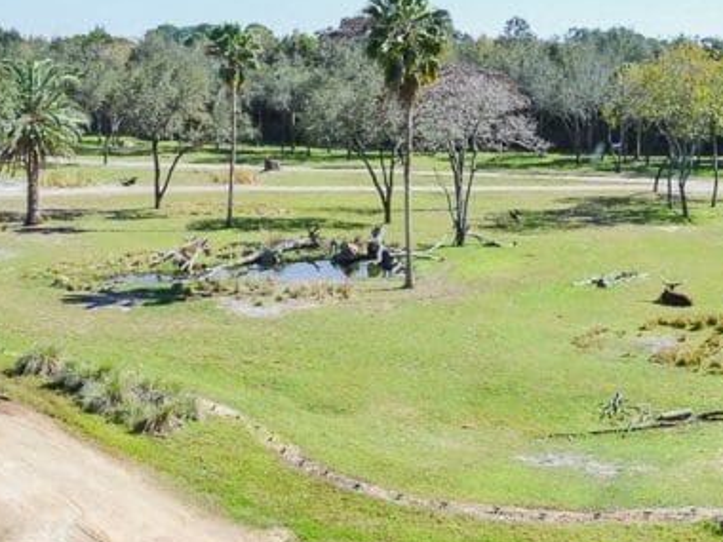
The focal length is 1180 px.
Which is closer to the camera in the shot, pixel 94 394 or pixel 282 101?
pixel 94 394

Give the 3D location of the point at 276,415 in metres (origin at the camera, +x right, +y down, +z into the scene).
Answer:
(-1.50, 2.57, 21.18)

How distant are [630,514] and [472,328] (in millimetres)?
11928

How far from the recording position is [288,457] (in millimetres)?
18901

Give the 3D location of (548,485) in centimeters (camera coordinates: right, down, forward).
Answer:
(278, 318, 1740)

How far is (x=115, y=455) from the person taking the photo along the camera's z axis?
18.6m

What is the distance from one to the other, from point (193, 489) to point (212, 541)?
196cm

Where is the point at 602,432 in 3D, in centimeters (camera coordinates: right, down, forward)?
(410, 275, 1993)

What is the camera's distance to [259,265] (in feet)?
119

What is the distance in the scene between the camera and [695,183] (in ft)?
192

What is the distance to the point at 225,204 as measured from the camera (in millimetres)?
50225

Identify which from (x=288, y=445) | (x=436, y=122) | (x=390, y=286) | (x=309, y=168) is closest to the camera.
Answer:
(x=288, y=445)

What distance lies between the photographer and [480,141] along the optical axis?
46.0 meters

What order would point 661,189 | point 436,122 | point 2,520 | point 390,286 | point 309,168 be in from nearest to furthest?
1. point 2,520
2. point 390,286
3. point 436,122
4. point 661,189
5. point 309,168

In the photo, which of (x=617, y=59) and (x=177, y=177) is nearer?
(x=177, y=177)

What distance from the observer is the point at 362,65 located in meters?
54.6

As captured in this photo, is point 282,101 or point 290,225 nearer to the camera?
point 290,225

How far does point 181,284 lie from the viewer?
108 feet

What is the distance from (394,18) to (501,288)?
26.4 feet

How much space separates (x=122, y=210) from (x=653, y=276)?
24051 millimetres

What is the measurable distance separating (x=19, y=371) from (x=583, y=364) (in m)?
11.1

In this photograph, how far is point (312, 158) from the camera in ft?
239

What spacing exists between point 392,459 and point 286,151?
59.8 metres
